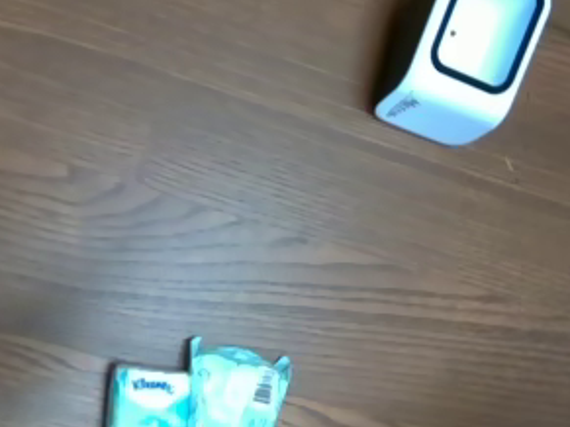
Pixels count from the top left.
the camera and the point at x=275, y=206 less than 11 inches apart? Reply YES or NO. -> NO
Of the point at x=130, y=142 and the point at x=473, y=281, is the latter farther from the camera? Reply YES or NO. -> YES
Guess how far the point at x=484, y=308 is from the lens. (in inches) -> 21.6 inches
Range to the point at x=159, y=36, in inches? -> 18.7 inches
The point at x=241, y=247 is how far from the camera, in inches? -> 18.7 inches
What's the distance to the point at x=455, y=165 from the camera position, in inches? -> 21.9 inches
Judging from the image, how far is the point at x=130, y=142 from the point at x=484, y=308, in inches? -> 12.6 inches
